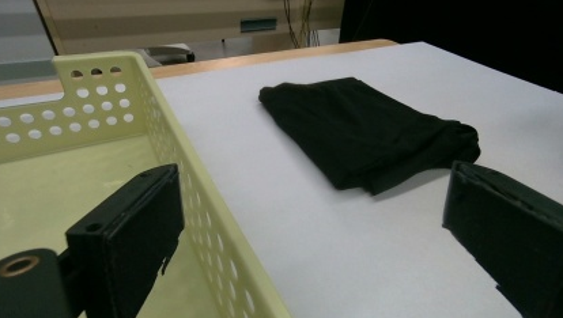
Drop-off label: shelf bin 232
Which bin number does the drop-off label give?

Bin 232

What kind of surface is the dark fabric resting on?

A white tabletop

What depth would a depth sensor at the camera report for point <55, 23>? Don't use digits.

forty-three inches

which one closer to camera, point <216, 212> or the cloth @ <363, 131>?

point <216, 212>

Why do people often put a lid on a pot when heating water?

The lid keeps heat in, so the water boils sooner.

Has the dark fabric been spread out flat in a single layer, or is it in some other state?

Folded up

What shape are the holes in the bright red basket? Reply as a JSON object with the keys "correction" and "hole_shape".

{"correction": "The basket is pale yellow-green, not bright red", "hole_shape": "round or oval"}

